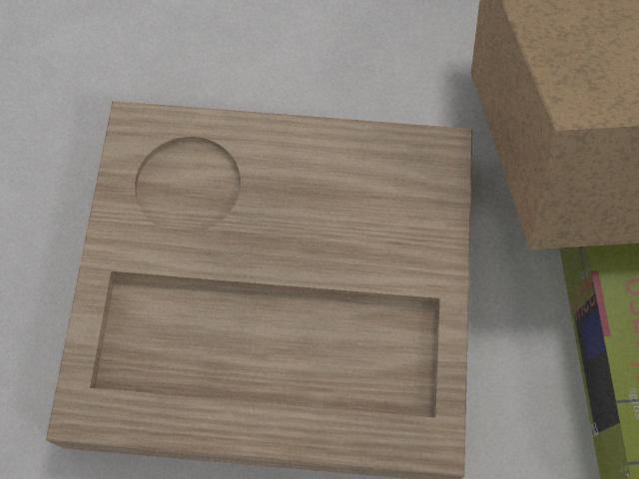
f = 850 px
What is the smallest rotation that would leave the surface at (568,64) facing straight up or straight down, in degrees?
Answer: Around 24°.
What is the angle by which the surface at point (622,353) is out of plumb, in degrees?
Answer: Around 90°.
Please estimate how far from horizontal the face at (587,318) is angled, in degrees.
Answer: Around 90°.
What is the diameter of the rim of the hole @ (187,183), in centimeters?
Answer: Around 4 centimetres.
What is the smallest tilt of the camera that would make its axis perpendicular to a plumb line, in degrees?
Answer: Around 69°.
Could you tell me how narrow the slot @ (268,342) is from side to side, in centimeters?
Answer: Around 4 centimetres.
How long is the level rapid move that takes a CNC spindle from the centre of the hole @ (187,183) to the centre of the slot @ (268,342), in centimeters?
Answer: Around 6 centimetres.
